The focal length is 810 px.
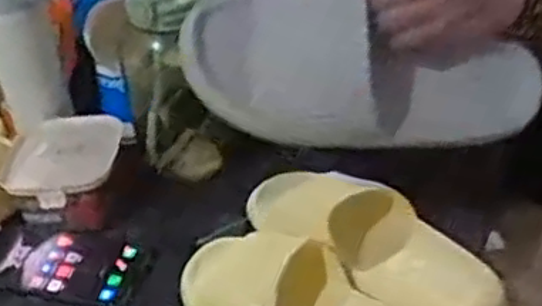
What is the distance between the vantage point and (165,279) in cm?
72.5

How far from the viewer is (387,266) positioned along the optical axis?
26.60 inches

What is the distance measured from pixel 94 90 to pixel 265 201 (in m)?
0.24

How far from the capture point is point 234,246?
70.6 centimetres

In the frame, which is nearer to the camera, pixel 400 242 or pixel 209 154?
pixel 400 242

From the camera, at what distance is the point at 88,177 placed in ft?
2.46

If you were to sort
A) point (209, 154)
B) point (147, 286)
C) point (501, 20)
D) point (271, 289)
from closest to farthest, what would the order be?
point (501, 20)
point (271, 289)
point (147, 286)
point (209, 154)

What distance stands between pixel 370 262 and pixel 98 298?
0.774 feet

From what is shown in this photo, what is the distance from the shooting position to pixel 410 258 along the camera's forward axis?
68.5 centimetres

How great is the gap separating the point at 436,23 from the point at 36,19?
42.1cm

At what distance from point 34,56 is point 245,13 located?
0.32 m

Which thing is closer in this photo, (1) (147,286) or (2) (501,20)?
(2) (501,20)

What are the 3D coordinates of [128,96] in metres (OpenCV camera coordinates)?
(-0.143, -0.057, 0.819)

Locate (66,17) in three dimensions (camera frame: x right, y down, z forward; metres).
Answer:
(-0.212, -0.140, 0.839)

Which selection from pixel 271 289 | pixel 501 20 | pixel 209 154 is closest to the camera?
pixel 501 20

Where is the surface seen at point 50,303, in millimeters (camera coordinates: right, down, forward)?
(-191, 130, 704)

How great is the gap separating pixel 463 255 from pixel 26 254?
395 millimetres

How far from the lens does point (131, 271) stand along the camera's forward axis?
0.73 meters

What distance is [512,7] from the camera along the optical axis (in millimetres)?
572

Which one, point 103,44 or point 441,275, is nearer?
point 441,275

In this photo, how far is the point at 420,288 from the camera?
66.7 centimetres

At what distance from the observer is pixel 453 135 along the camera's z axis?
60.8 centimetres

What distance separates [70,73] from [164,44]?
156 millimetres
